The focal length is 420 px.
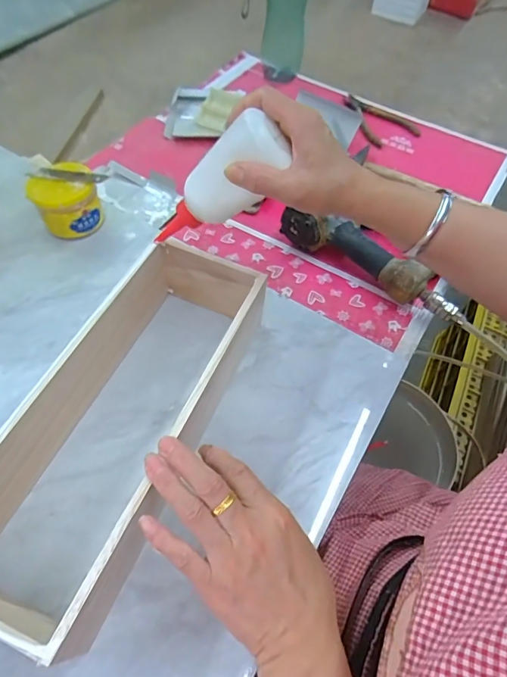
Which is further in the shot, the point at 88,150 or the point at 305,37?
the point at 305,37

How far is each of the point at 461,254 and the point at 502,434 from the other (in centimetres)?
48.9

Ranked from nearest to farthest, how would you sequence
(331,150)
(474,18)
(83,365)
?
(331,150) < (83,365) < (474,18)

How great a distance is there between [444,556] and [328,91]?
2.754 feet

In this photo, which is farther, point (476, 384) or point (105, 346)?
point (476, 384)

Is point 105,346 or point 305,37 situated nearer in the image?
point 105,346

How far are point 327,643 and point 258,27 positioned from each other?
43.76 inches

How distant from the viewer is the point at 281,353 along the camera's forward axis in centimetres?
48.1

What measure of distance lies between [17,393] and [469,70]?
0.998 m

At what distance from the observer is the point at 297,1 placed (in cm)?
74.7

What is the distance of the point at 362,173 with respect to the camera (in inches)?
14.34

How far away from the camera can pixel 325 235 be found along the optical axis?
1.773 feet

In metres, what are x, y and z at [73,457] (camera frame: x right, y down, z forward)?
(-0.172, 0.113, 0.401)

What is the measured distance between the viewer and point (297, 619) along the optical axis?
276 millimetres

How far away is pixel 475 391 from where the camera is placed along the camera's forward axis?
0.889 meters

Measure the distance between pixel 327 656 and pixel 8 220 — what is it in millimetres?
598

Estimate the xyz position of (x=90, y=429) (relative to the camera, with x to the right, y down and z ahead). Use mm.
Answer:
(-163, 91, 420)

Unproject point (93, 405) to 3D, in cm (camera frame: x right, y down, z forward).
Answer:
(-16.7, 7.0, 43.9)

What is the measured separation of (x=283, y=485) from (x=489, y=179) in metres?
0.669

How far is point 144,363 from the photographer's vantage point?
466mm

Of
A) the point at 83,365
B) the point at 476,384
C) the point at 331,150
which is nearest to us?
the point at 331,150

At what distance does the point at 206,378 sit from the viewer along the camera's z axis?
0.363m

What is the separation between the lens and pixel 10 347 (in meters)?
0.464
